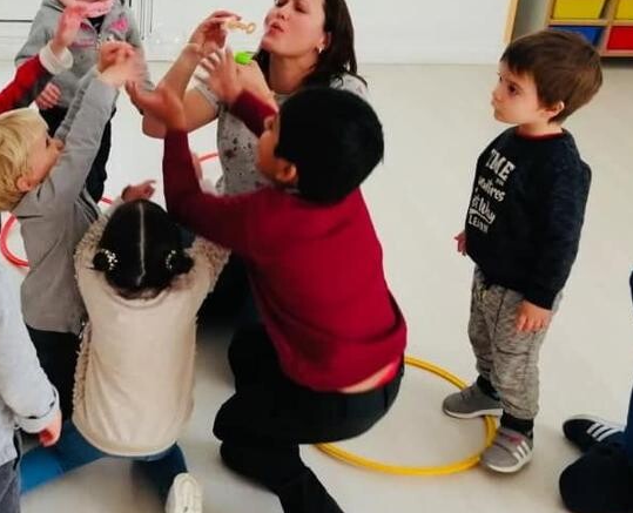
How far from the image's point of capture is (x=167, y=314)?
1.67m

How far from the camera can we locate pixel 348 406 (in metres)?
1.68

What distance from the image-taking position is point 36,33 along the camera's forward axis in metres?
2.36

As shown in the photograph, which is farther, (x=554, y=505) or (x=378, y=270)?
(x=554, y=505)

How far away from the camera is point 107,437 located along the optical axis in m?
1.76

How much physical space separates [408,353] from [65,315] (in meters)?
0.94

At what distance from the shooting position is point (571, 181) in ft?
6.22

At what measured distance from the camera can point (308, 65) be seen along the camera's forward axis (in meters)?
2.09

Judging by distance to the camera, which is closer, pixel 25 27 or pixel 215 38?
pixel 215 38

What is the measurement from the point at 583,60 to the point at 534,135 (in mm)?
158

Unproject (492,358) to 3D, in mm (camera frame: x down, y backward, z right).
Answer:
(214, -2140, 368)

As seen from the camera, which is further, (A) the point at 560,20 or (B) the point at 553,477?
(A) the point at 560,20

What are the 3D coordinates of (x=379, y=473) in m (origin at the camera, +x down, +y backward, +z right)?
(0.44, -2.07, 0.13)

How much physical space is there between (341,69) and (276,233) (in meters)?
0.64

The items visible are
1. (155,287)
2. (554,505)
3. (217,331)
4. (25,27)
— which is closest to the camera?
(155,287)

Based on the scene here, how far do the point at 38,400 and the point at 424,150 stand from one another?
8.09 feet

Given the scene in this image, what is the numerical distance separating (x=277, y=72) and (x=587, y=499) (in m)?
1.06

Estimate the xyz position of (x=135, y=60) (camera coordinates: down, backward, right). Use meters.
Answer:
(-0.35, -1.82, -0.32)

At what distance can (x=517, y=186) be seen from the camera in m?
1.93

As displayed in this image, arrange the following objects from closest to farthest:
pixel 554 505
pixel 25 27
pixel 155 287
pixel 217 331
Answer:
pixel 155 287 → pixel 554 505 → pixel 217 331 → pixel 25 27

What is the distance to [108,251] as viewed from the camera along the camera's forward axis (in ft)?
5.35

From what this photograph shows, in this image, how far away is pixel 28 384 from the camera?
136 centimetres

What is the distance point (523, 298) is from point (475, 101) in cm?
233
